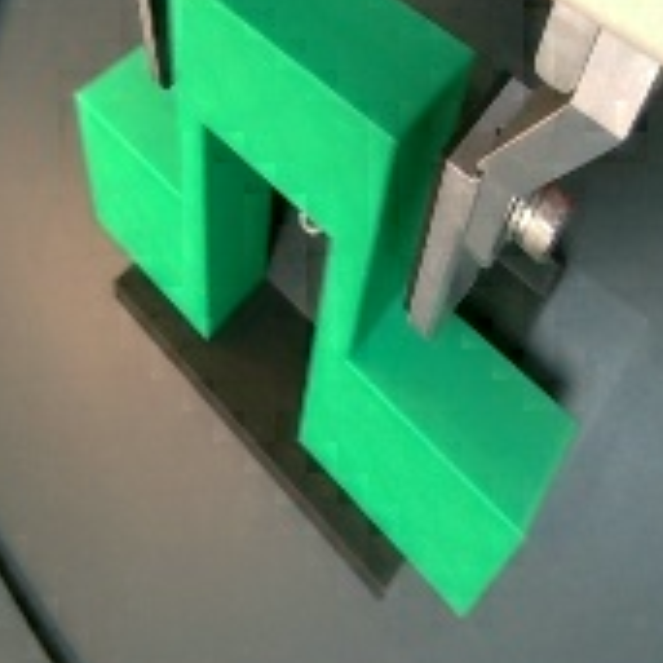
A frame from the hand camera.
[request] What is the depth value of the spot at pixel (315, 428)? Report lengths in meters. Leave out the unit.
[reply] 0.182
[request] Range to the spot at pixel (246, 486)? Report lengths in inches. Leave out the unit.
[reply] 9.3
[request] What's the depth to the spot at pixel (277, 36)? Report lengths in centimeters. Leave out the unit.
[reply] 12.0
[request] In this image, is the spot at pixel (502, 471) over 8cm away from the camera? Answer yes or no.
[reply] Yes
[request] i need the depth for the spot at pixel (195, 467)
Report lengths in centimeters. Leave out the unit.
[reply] 24.6
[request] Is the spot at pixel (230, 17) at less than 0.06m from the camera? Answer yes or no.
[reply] No
